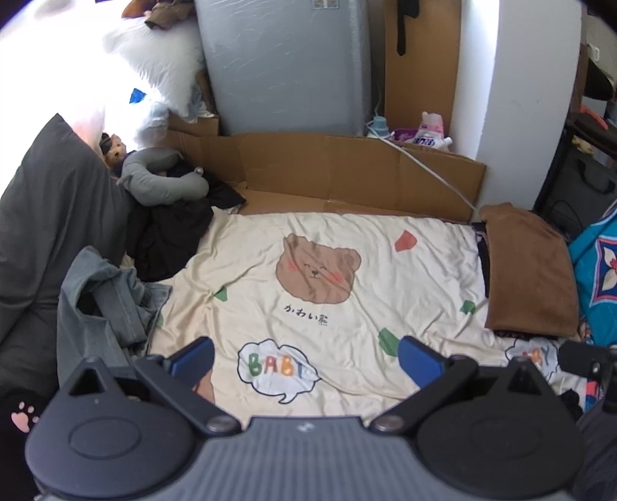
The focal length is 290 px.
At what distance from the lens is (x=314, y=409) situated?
1.611 ft

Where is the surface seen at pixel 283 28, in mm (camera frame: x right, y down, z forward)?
(-50, -610, 514)

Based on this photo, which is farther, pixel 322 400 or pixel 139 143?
pixel 139 143

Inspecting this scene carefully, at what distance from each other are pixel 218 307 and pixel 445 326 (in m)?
0.511

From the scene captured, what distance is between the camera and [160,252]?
2.236 feet

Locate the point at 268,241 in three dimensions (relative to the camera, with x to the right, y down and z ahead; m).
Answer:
(-0.092, -0.087, 0.748)

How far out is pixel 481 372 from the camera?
8.0 centimetres

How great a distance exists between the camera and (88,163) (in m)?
0.548

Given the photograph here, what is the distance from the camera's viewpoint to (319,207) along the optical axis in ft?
2.764

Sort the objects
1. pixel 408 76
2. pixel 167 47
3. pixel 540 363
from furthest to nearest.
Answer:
pixel 408 76, pixel 167 47, pixel 540 363

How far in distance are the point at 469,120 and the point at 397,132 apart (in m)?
0.220

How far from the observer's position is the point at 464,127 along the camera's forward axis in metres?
0.655

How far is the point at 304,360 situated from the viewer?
21.57 inches

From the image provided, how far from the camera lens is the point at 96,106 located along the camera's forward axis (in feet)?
1.828

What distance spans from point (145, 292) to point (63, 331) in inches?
9.27

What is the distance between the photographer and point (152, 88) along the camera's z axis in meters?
0.614

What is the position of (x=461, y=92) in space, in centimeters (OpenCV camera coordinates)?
(47.5, -54.8, 63.6)

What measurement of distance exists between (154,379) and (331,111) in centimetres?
78.1

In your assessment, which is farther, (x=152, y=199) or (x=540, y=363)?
(x=152, y=199)

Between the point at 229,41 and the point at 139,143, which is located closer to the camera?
the point at 229,41

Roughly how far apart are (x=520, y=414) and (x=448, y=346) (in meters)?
0.557

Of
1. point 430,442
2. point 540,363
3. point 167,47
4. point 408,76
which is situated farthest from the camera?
point 408,76

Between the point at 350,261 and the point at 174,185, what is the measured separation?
516 millimetres
